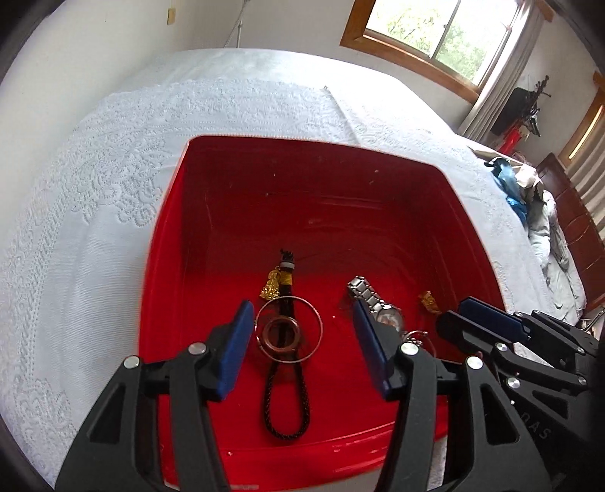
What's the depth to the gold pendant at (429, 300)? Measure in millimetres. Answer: 198
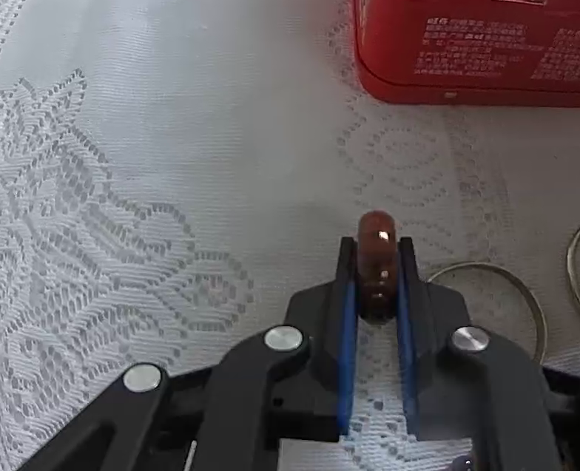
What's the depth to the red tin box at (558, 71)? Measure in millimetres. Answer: 132
